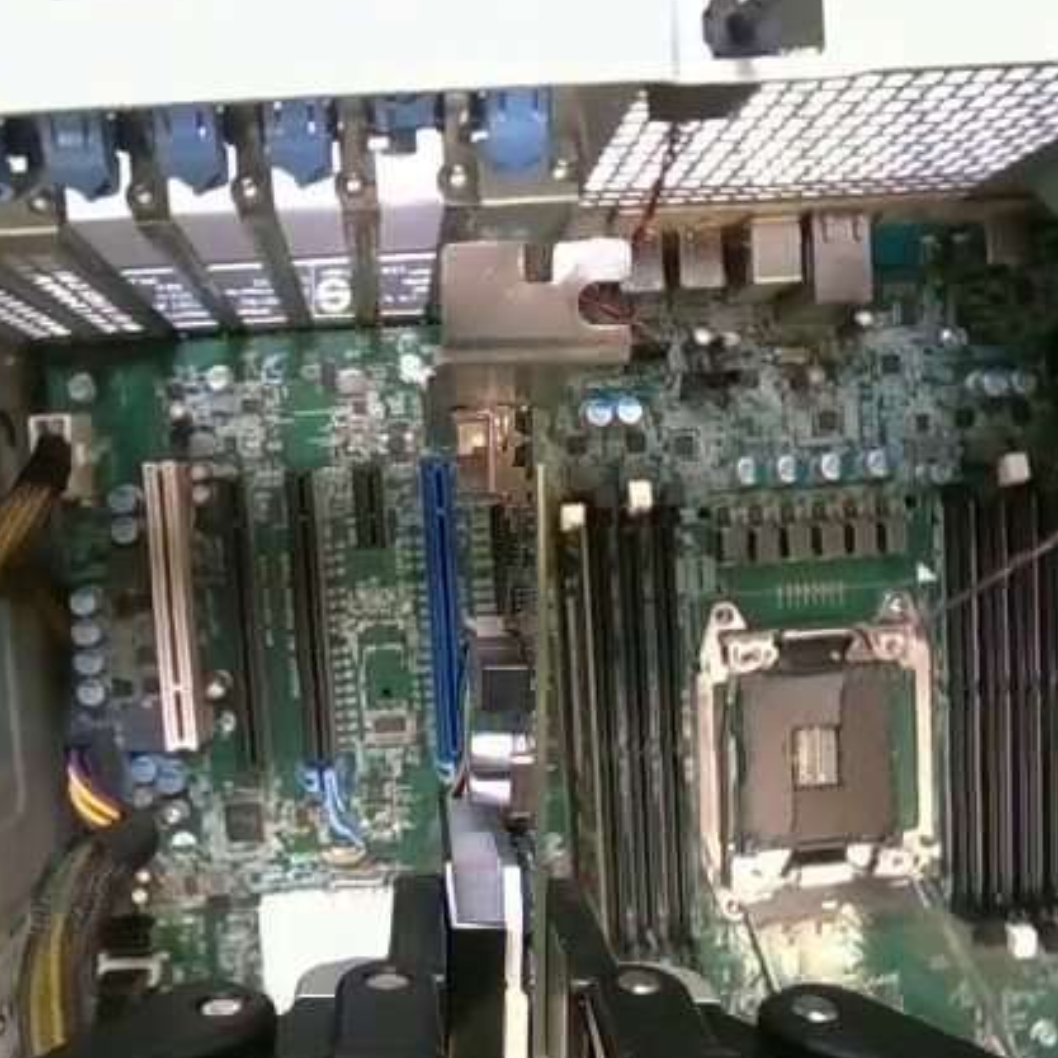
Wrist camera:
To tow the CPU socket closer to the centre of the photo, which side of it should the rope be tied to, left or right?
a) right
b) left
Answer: b
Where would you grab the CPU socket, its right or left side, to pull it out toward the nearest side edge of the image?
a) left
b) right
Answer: b
